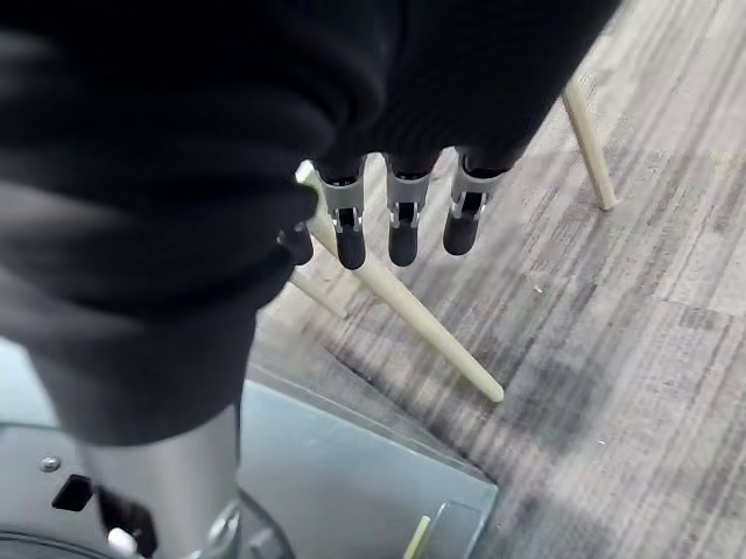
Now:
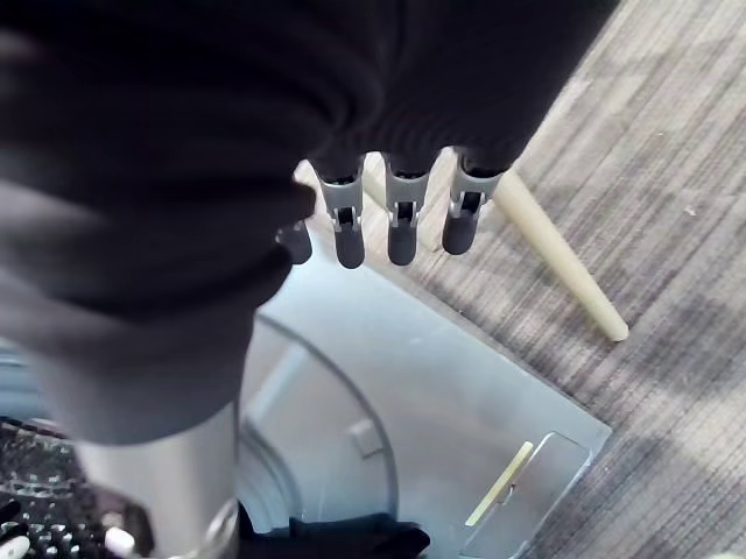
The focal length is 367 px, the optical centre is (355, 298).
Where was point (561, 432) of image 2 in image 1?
[455, 500]
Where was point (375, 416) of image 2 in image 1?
[276, 524]
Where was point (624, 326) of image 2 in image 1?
[499, 389]
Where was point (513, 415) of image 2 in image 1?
[408, 493]
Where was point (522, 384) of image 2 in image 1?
[413, 464]
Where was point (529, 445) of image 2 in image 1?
[427, 519]
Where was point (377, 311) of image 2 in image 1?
[273, 423]
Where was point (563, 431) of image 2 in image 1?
[457, 498]
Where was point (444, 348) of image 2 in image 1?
[339, 445]
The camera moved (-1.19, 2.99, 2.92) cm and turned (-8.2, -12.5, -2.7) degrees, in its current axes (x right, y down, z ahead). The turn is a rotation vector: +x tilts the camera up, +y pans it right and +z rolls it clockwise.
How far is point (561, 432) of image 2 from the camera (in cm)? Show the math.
In image 1: (455, 500)
Lens distortion: small
With the camera's turn undone = (455, 500) rotated by (8.2, 12.5, 2.7) degrees = (529, 456)
Parallax in x = 529 - 561 = -32 px
Pixels from centre = 529 - 355 = 174 px
Depth = (focal length · move right - pixels from centre · move ahead) / parallax = (367 · (-1.19) - 174 · 2.92) / (-32) = (-436.73 - 508.08) / (-32) = -944.81 / (-32) = 29.5 cm
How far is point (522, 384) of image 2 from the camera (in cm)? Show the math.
In image 1: (413, 464)
Lens distortion: small
With the camera's turn undone = (413, 464) rotated by (8.2, 12.5, 2.7) degrees = (487, 416)
Parallax in x = 487 - 522 = -35 px
Pixels from centre = 487 - 355 = 132 px
Depth = (focal length · move right - pixels from centre · move ahead) / parallax = (367 · (-1.19) - 132 · 2.92) / (-35) = (-436.73 - 385.44) / (-35) = -822.17 / (-35) = 23.5 cm
